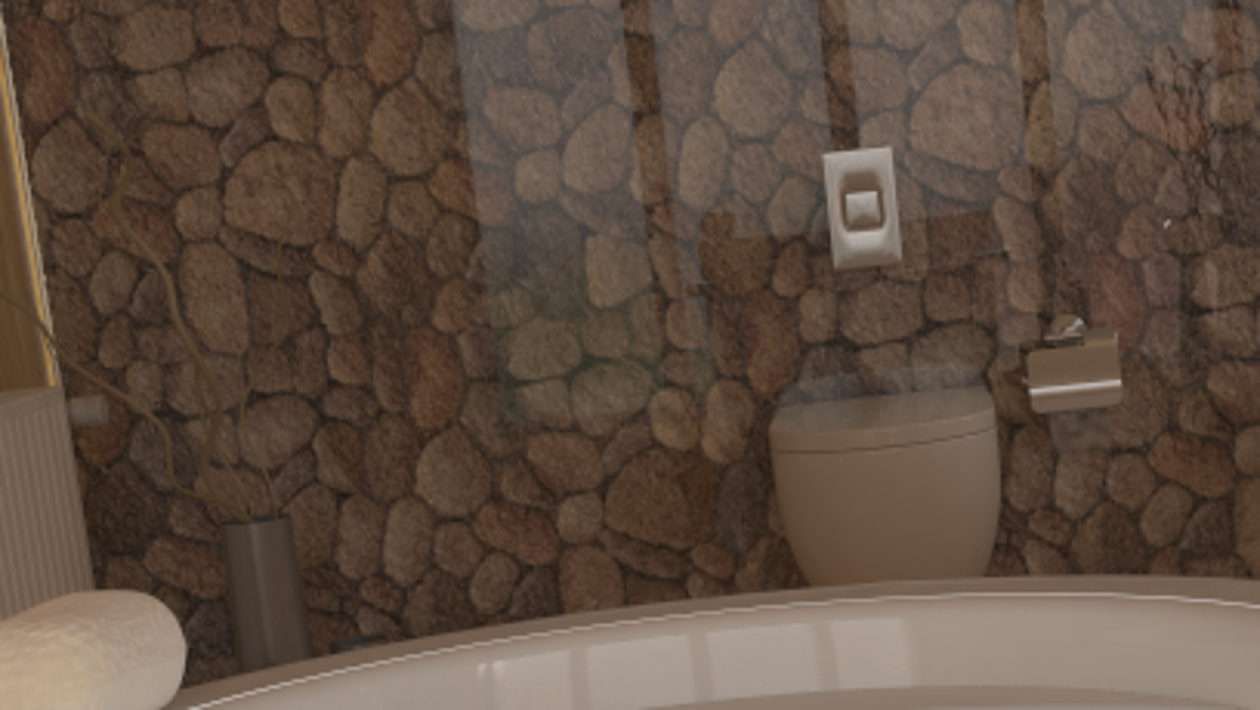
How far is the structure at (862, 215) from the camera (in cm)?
470.0
